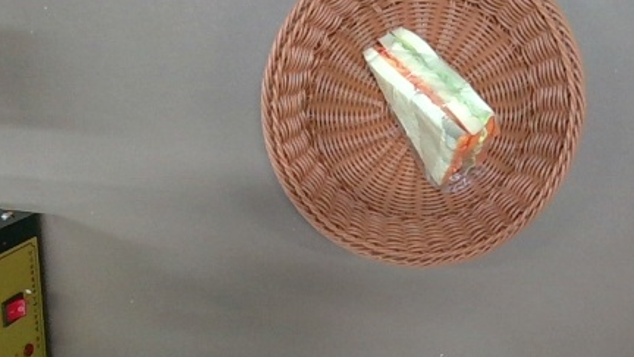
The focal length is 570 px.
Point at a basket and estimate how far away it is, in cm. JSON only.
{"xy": [328, 182], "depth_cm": 56.8}
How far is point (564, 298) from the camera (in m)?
0.620
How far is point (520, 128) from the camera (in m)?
0.560
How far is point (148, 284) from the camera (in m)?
0.619
